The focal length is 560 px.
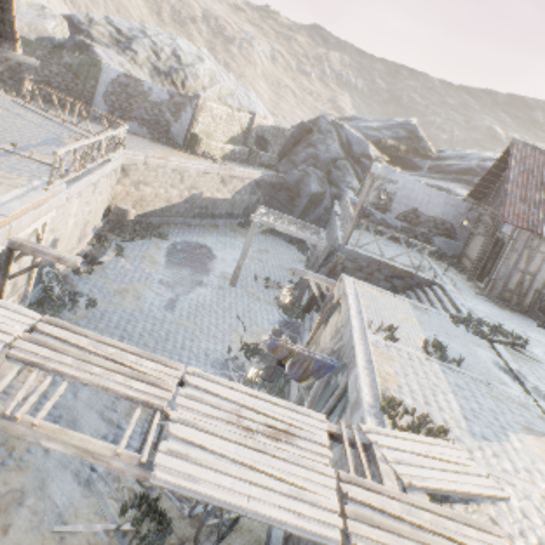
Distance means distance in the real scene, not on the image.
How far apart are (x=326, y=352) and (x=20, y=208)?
806cm

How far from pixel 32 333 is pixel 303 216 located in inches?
1127

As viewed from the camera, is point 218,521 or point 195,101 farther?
point 195,101

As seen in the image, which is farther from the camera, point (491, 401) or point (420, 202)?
point (420, 202)

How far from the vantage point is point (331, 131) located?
3829 cm

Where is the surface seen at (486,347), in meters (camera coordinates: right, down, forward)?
(5.74, 2.00, 15.63)

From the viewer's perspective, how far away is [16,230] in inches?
451

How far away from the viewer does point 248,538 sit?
10226 millimetres

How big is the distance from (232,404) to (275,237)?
2763 centimetres

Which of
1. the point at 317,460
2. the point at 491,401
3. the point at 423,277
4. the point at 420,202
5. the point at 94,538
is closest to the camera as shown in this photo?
the point at 317,460

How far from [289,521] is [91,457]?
209cm

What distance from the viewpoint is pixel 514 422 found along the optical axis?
11.1 m

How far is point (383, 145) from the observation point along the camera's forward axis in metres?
42.2

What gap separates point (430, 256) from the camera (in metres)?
27.2

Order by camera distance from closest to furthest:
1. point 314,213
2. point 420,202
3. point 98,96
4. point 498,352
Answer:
point 498,352 < point 420,202 < point 98,96 < point 314,213

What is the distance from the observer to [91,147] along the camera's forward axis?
17.4 meters

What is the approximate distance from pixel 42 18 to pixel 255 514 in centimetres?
3560

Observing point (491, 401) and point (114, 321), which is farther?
point (114, 321)

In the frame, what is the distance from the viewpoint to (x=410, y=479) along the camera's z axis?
7.32 meters

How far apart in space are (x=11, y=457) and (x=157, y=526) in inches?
116

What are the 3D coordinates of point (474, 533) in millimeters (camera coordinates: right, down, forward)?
(2296, 2994, 6692)

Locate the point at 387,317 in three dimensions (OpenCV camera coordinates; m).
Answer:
(2.93, 1.15, 14.80)

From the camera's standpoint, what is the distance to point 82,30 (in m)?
36.5
